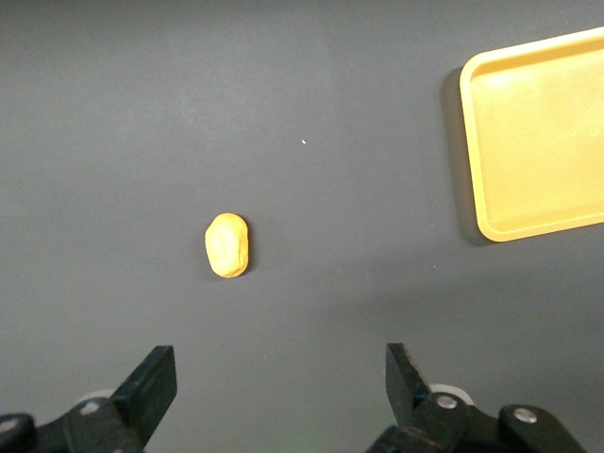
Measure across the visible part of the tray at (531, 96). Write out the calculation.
True size ≈ 25.9 cm
Edge pixels: (530, 43), (554, 230)
Size in pixels = √((554 - 530)² + (230 - 43)²) = 189 px
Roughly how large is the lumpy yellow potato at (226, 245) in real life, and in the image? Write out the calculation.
True size ≈ 9.1 cm
Edge pixels: (226, 213), (226, 277)
Size in pixels = 277 - 213 = 64 px
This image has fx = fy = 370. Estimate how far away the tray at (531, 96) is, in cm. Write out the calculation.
Distance from the camera = focal length · true size / size in pixels = 370 · 25.9 / 189 = 50.7 cm
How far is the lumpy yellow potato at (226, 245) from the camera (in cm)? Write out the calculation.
Distance from the camera = focal length · true size / size in pixels = 370 · 9.1 / 64 = 52.6 cm
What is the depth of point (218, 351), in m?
0.586
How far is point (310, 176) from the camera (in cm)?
54.2
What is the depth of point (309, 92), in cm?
52.3
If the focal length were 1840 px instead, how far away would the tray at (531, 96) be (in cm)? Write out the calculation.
Distance from the camera = focal length · true size / size in pixels = 1840 · 25.9 / 189 = 252.1 cm
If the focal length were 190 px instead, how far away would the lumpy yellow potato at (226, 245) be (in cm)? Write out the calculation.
Distance from the camera = focal length · true size / size in pixels = 190 · 9.1 / 64 = 27.0 cm
